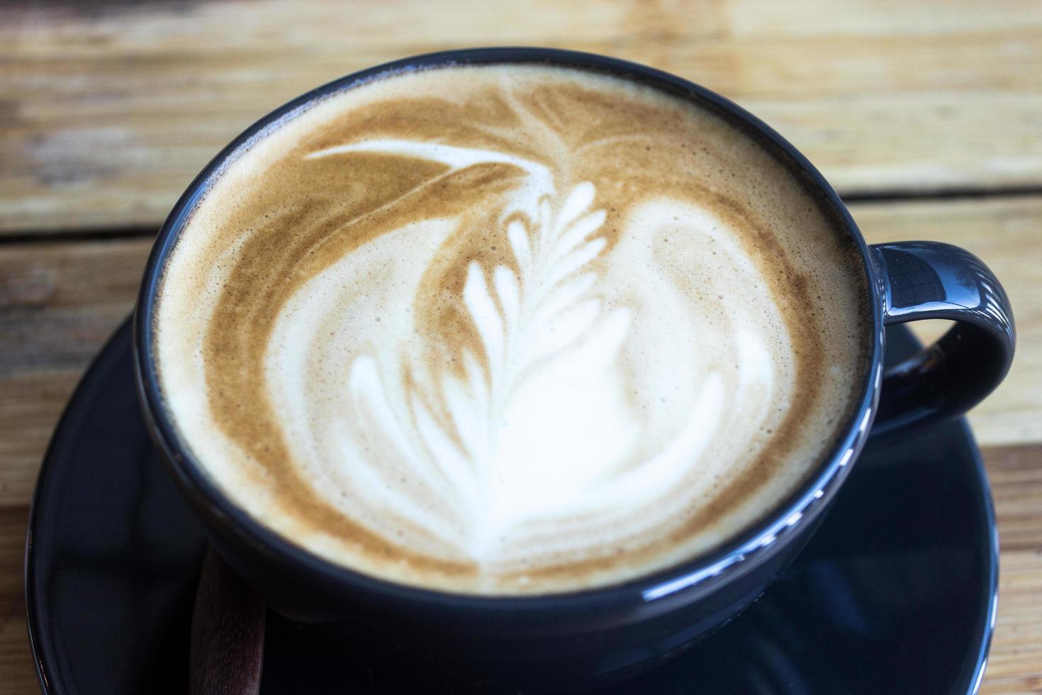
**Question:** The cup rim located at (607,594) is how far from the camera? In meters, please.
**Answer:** about 0.185 meters

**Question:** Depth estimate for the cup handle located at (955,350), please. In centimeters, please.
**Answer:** about 23.6 centimeters

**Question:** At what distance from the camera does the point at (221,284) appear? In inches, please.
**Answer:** about 8.7 inches

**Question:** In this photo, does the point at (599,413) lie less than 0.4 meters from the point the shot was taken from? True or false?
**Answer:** true

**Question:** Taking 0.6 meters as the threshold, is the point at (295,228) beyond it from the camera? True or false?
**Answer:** false

